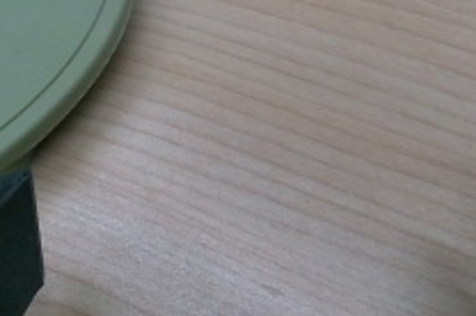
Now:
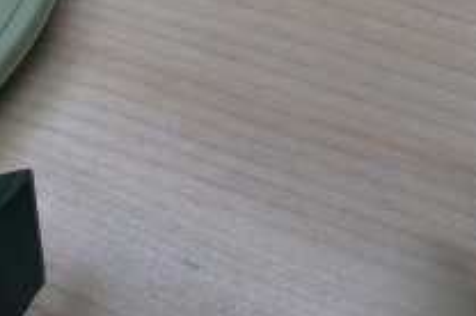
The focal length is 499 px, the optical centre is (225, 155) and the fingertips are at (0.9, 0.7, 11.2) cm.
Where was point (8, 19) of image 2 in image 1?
[86, 35]
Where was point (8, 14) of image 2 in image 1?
[86, 30]
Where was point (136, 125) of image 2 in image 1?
[209, 144]
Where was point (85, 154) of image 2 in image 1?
[159, 172]
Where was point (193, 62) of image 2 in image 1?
[264, 83]
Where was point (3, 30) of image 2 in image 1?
[82, 47]
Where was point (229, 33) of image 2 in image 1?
[299, 54]
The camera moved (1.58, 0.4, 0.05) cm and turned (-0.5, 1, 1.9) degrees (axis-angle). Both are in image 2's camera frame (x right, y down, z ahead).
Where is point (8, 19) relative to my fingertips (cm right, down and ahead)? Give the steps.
Match in image 1: (86, 35)
Lens distortion: small
Corrected for the turn = (86, 35) rotated by (0.5, -1, -1.9) degrees = (72, 35)
Disparity in x = 72 - 8 = 64 px
Pixels from centre = 72 - 225 = -153 px
Depth = (focal length × move right - pixels from centre × move ahead) / disparity = (499 × 1.58 - (-153) × 0.05) / 64 = (788.42 - (-7.65)) / 64 = 796.07 / 64 = 12.4 cm
Right of the camera = (x - centre x) × depth / focal length = (8 - 225) × 12.4 / 499 = -5.4 cm
Down from the camera = (y - centre y) × depth / focal length = (19 - 155) × 12.4 / 499 = -3.4 cm
From the fingertips = (right, down, depth) - fingertips = (-5.4, -3.4, 12.4) - (0.9, 0.7, 11.2) = (-6.3, -4.1, 1.2) cm
Between the fingers? no
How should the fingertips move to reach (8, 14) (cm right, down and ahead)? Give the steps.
Match in image 1: (86, 30)
Lens distortion: small
Corrected for the turn = (86, 30) rotated by (0.5, -1, -1.9) degrees = (72, 30)
Disparity in x = 72 - 8 = 64 px
Pixels from centre = 72 - 225 = -153 px
Depth = (focal length × move right - pixels from centre × move ahead) / disparity = (499 × 1.58 - (-153) × 0.05) / 64 = (788.42 - (-7.65)) / 64 = 796.07 / 64 = 12.4 cm
Right of the camera = (x - centre x) × depth / focal length = (8 - 225) × 12.4 / 499 = -5.4 cm
Down from the camera = (y - centre y) × depth / focal length = (14 - 155) × 12.4 / 499 = -3.5 cm
From the fingertips = (right, down, depth) - fingertips = (-5.4, -3.5, 12.4) - (0.9, 0.7, 11.2) = (-6.3, -4.2, 1.2) cm
Between the fingers? no
